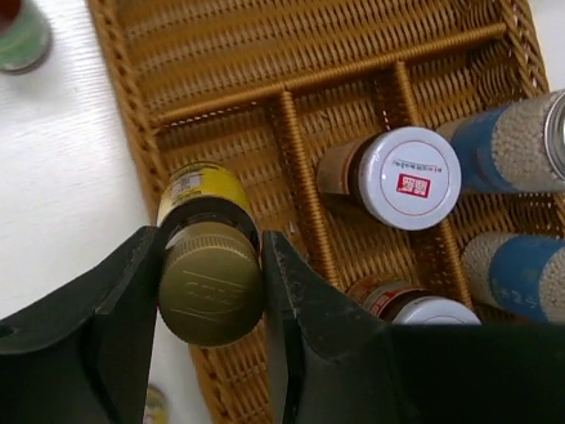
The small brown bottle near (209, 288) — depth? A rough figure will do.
14 cm.

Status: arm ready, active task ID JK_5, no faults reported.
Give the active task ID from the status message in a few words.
JK_5

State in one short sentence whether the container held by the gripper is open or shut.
The container in the gripper is shut.

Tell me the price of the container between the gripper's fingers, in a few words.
Can't tell from the photo.

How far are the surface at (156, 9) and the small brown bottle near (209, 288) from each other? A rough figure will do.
28 cm.

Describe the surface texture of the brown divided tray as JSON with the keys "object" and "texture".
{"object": "brown divided tray", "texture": "woven"}

